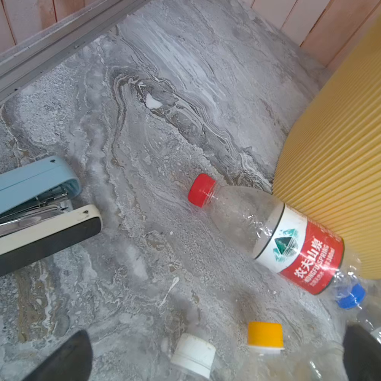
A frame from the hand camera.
how far forward must the claw go to be level with the red-capped bottle seen at (287,237)
In the gripper's forward direction, the gap from the tips to the red-capped bottle seen at (287,237) measures 13.0 centimeters.
Say whether the arm needs to shift left or right to align with the red-capped bottle seen at (287,237).
Measured against the claw, the red-capped bottle seen at (287,237) lies right.
